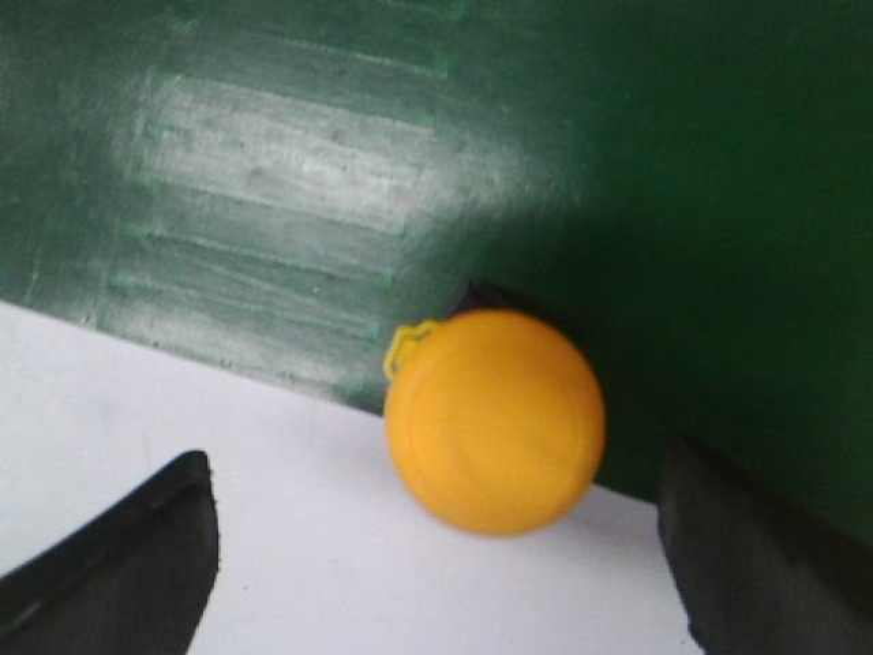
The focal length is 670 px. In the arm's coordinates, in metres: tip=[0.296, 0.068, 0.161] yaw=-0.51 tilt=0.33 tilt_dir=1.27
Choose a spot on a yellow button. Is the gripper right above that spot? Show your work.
Yellow button: pixel (495, 416)
Where the gripper would land: (457, 455)
Error right in the image ≈ 0.008 m
Error up in the image ≈ 0.008 m
Image right, in the arm's axes = (cos(yaw), sin(yaw)) = (cos(-0.51), sin(-0.51)) = (0.873, -0.488)
Image up, in the arm's axes = (-sin(yaw), cos(yaw)) = (0.488, 0.873)
Move = error right · image right + error up · image up = 0.008 · (0.873, -0.488) + 0.008 · (0.488, 0.873) = (0.011, 0.003) m
Goal = tip + move = (0.296, 0.068) + (0.011, 0.003) = (0.307, 0.071) m
Distance to move = √(0.011² + 0.003²) = 0.011 m
Lined up (within 0.02 m)? 0.011 < 0.02, so yes
